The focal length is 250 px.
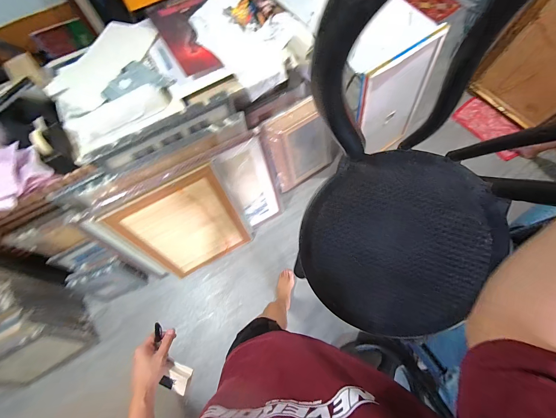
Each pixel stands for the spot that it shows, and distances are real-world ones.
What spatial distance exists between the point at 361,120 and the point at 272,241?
2.673 feet

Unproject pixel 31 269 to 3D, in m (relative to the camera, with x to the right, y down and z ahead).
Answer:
(-1.205, 0.294, 1.228)

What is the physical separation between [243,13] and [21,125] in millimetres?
959

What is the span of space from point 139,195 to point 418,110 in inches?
63.24

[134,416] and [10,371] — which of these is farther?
[10,371]

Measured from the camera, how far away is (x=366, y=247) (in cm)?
53.6

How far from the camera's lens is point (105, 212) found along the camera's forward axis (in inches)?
38.04

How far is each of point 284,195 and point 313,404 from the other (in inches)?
50.59

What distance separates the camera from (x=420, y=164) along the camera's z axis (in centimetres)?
48.0

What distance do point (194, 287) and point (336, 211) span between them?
3.808 ft

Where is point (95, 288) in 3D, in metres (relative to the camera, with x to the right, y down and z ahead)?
(-0.956, 0.418, 1.316)

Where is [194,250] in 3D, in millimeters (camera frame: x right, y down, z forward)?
(-435, 216, 1313)

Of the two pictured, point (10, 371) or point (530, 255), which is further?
point (10, 371)

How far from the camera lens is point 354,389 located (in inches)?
12.60

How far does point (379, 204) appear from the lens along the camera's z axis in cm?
51.5

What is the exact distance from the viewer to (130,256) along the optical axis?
4.066ft

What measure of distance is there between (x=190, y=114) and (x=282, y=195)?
77.1 cm

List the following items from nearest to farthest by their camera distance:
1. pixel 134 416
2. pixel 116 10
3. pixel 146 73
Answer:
pixel 134 416
pixel 146 73
pixel 116 10

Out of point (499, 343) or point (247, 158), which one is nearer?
point (499, 343)

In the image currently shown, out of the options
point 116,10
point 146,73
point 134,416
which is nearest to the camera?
point 134,416

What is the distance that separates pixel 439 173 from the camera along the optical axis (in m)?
0.473

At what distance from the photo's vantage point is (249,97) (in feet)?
3.342

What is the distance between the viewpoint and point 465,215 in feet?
1.557
